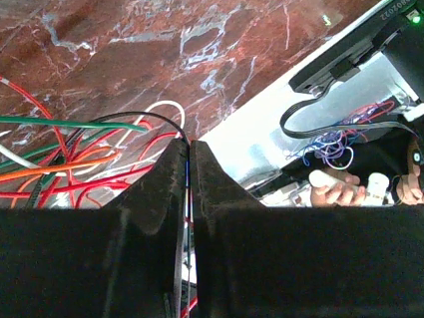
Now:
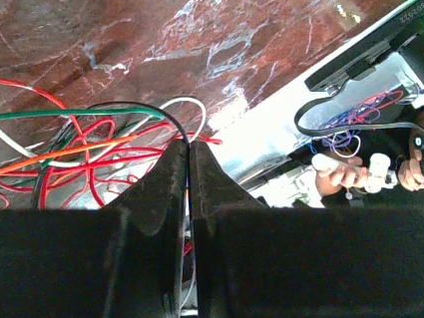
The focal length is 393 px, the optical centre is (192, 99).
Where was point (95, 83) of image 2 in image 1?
[59, 63]
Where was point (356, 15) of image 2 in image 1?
[334, 8]
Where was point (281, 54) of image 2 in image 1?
[260, 47]
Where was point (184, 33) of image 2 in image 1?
[150, 12]
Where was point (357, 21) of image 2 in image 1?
[336, 16]
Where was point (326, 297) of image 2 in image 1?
on the gripper
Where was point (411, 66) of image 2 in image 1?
[395, 66]
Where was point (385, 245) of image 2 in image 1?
on the gripper
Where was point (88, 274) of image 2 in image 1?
on the gripper
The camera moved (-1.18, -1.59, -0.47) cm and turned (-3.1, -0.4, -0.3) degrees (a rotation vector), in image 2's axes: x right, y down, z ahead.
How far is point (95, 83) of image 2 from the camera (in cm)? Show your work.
In image 1: (59, 63)
Lens distortion: small
With the camera's turn undone = (59, 63) rotated by (3.1, 0.4, 0.3) degrees = (61, 41)
Parallax in y = 41 - 83 = -42 px
Pixels from centre = 41 - 99 = -58 px
Depth = (focal length · move down - pixels from centre · move ahead) / parallax = (393 · (-1.59) - (-58) · (-0.47)) / (-42) = (-624.87 - 27.26) / (-42) = -652.13 / (-42) = 15.5 cm
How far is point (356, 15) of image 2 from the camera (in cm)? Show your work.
In image 1: (334, 8)
Lens distortion: small
With the camera's turn undone = (334, 8) rotated by (3.1, 0.4, 0.3) degrees = (340, -14)
Parallax in y = -14 - 15 = -29 px
Pixels from centre = -14 - 99 = -113 px
Depth = (focal length · move down - pixels from centre · move ahead) / parallax = (393 · (-1.59) - (-113) · (-0.47)) / (-29) = (-624.87 - 53.11) / (-29) = -677.98 / (-29) = 23.4 cm
